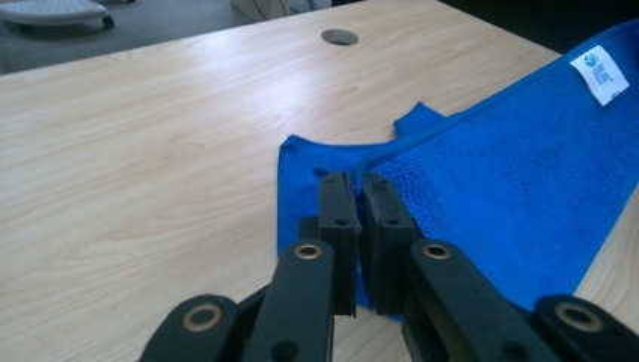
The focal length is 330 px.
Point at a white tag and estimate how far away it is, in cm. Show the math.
Position in the image: (606, 82)
Edge pixels: (585, 53), (616, 96)
Size in the image = sqrt((616 - 585)^2 + (96 - 53)^2) = 53 px
Physical size: about 3.5 cm
Depth = focal length * physical size / size in the image = 330 * 3.5 / 53 = 21.8 cm
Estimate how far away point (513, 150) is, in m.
0.201
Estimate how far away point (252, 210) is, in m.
0.228
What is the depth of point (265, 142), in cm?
27.6
